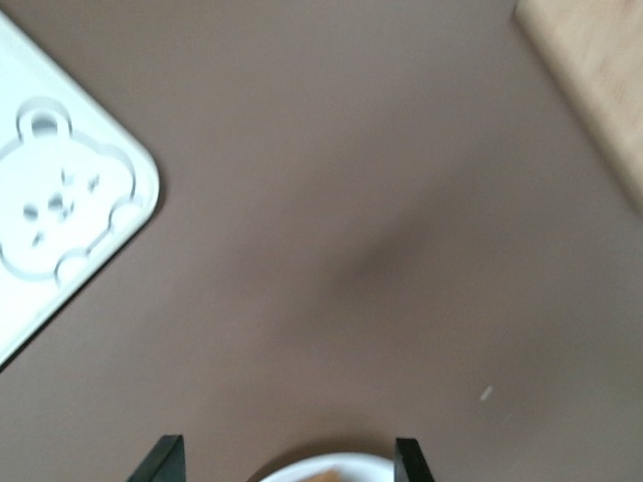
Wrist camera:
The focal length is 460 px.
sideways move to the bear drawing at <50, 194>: 187 mm left.
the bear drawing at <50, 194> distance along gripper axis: 189 mm.
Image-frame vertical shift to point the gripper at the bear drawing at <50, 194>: Up.
